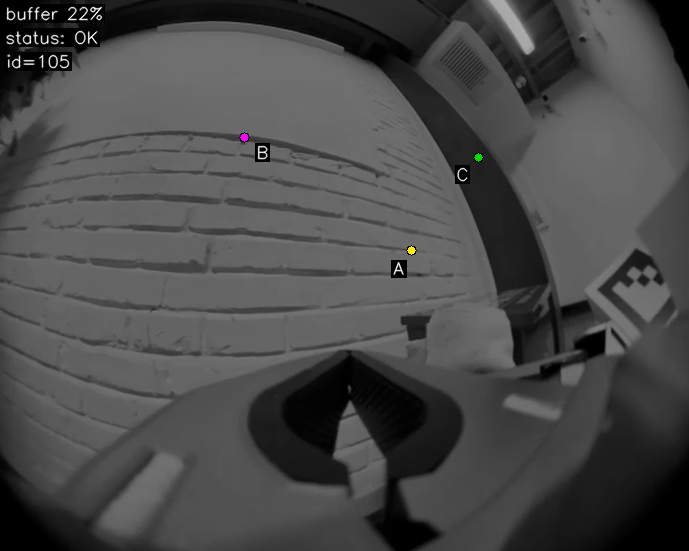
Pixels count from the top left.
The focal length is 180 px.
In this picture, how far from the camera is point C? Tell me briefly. The depth is 56.7 cm.
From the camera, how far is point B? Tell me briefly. It's about 29.6 cm away.
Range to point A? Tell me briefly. About 43.4 cm from the camera.
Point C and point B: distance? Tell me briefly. Looks like 88.0 cm.
